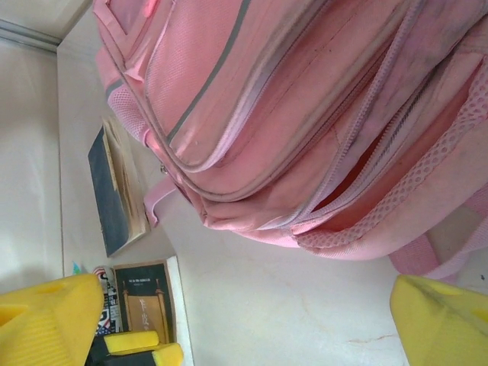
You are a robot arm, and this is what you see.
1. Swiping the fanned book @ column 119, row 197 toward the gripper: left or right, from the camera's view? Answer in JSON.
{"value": "right"}
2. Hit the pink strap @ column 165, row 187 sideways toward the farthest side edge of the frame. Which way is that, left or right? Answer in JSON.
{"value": "right"}
